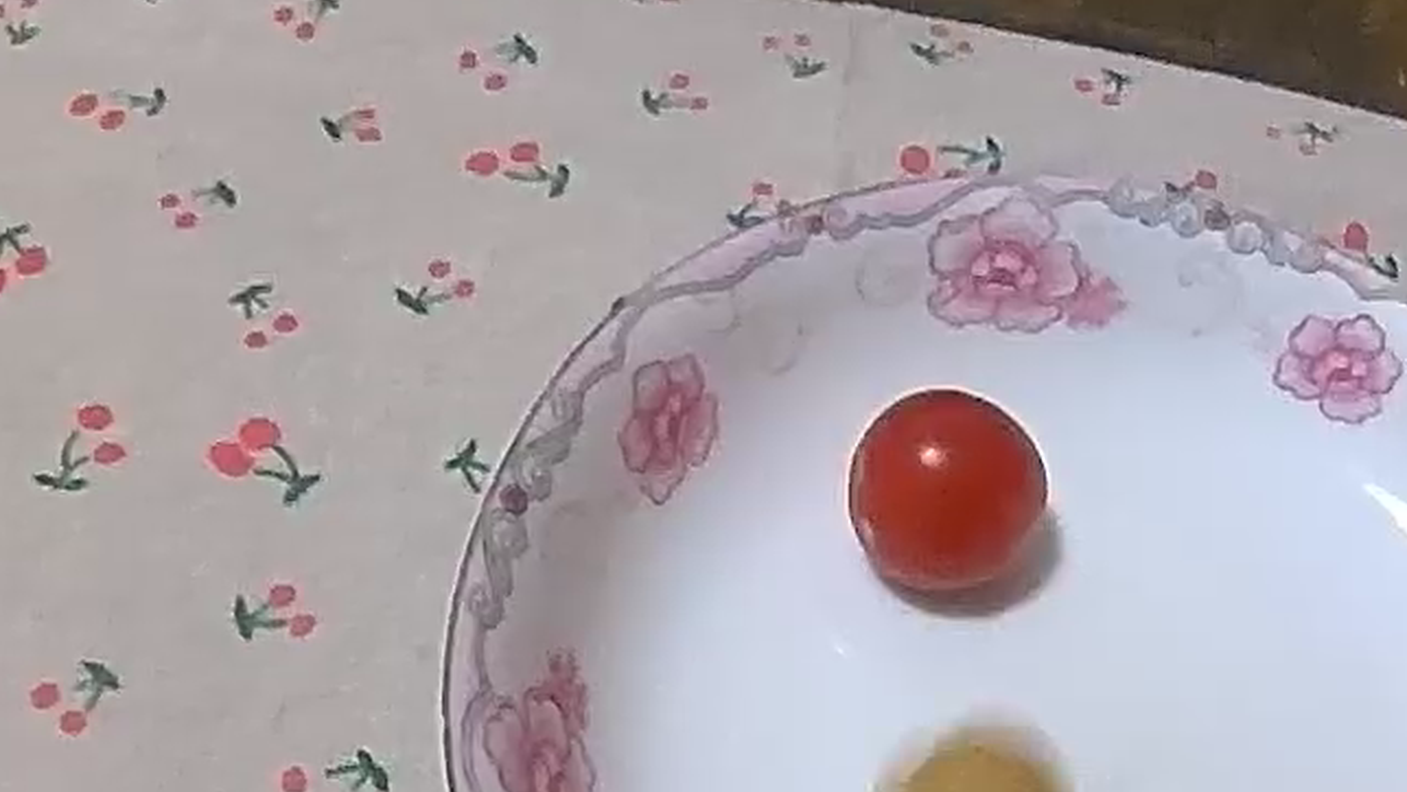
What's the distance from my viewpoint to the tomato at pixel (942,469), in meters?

0.227 meters.

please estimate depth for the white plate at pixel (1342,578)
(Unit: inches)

10.1 inches.

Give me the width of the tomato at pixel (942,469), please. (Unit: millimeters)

28 millimeters.

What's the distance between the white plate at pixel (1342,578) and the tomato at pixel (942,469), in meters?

0.074 meters.

